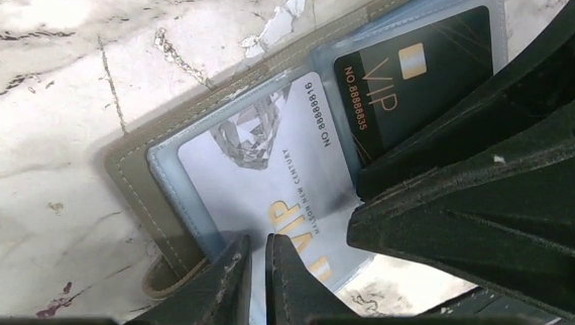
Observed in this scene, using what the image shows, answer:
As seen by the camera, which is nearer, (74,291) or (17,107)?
(17,107)

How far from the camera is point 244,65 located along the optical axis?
142mm

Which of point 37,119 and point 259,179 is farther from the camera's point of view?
point 259,179

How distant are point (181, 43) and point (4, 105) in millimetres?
50

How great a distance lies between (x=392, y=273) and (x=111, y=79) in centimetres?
15.8

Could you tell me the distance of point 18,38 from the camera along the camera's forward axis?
10.9 cm

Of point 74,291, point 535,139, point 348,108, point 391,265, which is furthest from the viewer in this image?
point 391,265

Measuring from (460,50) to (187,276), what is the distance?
0.431 ft

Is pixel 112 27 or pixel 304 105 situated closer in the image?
pixel 112 27

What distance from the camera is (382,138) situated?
16.5 centimetres

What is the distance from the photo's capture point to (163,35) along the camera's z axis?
0.127 meters

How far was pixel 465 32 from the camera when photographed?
167 mm

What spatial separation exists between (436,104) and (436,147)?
24 millimetres

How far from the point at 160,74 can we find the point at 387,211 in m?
0.082

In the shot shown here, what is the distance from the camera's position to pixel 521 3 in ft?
0.658

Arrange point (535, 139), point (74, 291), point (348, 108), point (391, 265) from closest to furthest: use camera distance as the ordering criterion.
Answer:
point (535, 139) → point (74, 291) → point (348, 108) → point (391, 265)

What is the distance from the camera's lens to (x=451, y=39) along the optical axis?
165 mm

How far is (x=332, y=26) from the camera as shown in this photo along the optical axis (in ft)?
0.505

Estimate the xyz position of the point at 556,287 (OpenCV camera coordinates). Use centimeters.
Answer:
(8.3, 3.9, 13.3)

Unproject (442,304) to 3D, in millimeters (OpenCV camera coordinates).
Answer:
(89, 82, 248)

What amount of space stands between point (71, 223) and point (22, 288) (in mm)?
24

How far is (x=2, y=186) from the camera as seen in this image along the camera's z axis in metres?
0.116

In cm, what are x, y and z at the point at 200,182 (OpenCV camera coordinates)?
(-2.8, 0.6, 14.0)
